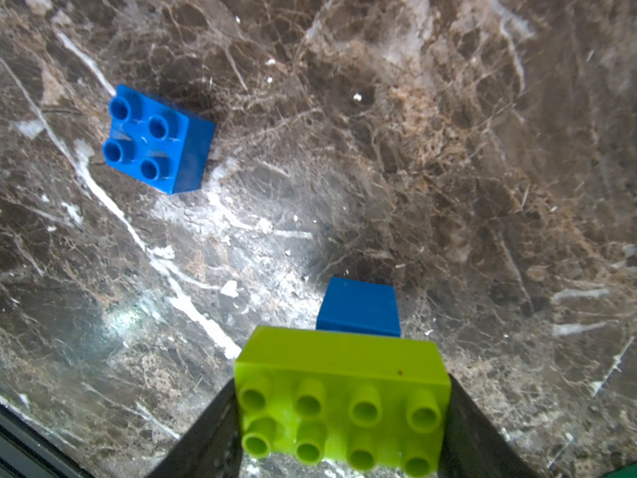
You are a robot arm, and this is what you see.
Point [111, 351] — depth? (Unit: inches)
~7.0 inches
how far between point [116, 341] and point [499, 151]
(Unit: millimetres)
~230 millimetres
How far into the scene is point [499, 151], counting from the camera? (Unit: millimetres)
~108 millimetres
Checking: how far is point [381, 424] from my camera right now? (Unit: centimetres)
~7.8 centimetres
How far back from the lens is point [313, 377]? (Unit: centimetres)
~7.8 centimetres
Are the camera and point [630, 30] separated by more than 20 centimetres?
No
